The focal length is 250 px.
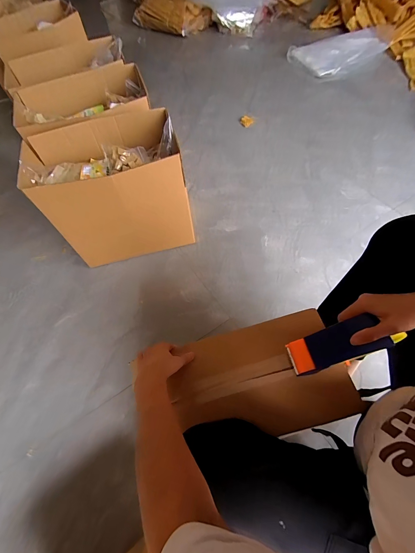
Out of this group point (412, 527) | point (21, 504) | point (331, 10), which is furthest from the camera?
point (331, 10)

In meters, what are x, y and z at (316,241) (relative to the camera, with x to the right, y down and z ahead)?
(0.401, -0.115, 0.934)

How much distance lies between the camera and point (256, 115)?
135.0cm

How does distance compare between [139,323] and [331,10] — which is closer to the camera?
[139,323]

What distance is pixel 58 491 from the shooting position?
0.56 metres

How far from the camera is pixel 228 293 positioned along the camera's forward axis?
832 mm

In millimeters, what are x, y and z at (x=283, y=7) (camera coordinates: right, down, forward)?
(478, -1675, 1784)

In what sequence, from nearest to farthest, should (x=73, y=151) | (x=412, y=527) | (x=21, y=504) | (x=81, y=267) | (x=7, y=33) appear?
(x=412, y=527) → (x=21, y=504) → (x=73, y=151) → (x=81, y=267) → (x=7, y=33)

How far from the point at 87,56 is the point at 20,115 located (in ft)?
1.18

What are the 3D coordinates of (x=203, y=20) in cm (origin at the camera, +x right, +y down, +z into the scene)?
(-2.8, -156.9, 173.3)

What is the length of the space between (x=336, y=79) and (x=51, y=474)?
2.07 meters

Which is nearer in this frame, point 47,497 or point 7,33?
point 47,497

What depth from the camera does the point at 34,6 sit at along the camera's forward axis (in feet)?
4.09

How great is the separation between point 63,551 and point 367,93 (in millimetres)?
2162

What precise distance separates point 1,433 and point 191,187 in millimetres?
1078

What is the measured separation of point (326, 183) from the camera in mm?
1065

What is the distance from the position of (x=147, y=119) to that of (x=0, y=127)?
161.1 centimetres

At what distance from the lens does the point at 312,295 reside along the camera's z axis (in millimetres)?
820

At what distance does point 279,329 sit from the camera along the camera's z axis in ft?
1.62

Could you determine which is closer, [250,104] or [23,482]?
[23,482]

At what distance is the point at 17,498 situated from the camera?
0.55m

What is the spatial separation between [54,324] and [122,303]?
232 millimetres

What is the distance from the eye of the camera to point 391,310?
35.5cm
